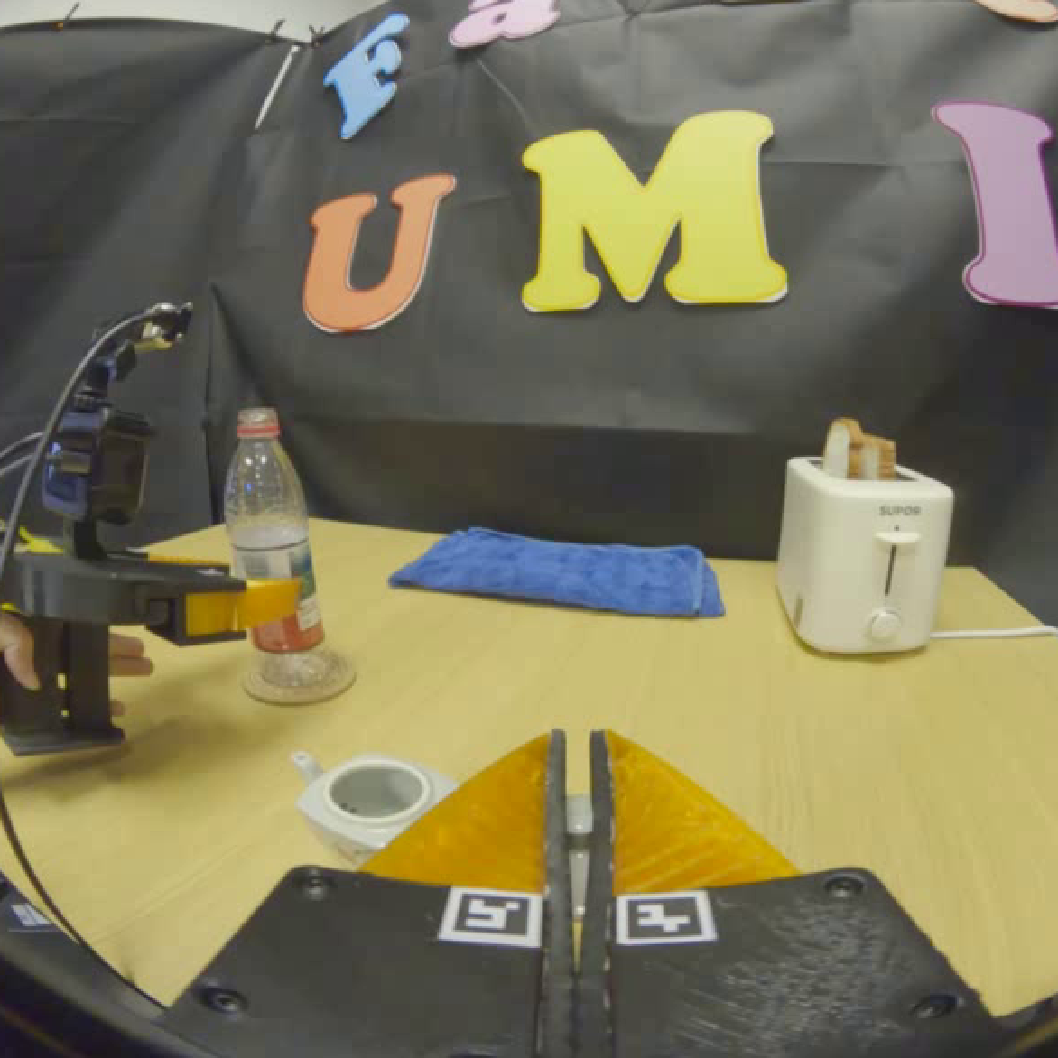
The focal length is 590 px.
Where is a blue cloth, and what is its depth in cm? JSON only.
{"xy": [634, 580], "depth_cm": 65.7}
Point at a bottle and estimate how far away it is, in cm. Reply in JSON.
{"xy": [298, 674], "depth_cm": 40.1}
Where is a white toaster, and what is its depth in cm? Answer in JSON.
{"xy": [867, 526], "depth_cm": 43.2}
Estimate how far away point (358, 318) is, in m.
0.949
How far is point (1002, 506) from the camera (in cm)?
59.4
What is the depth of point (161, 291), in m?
1.023
